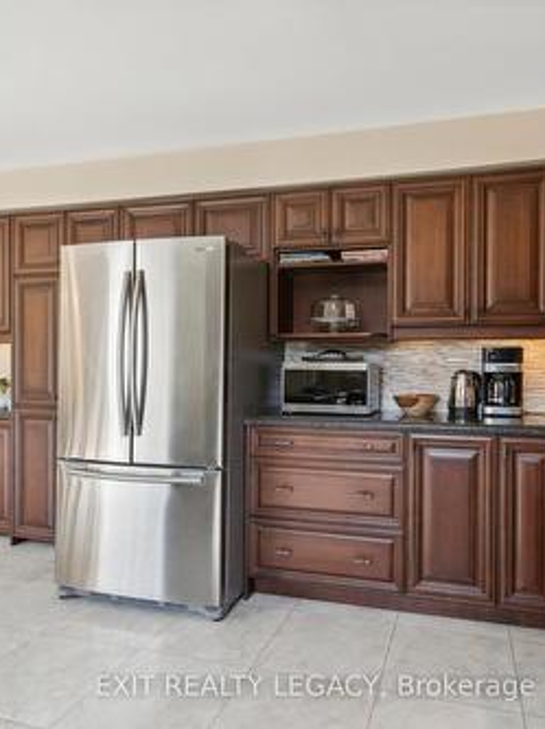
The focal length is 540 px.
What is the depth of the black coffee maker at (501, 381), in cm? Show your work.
Edges: (502, 345), (501, 418)
Actual size ≈ 38.7 cm
Apparent size = √((502 - 501)² + (418 - 345)²) = 73 px
Distance = focal length · actual size / apparent size = 540 · 38.7 / 73 = 286.3 cm
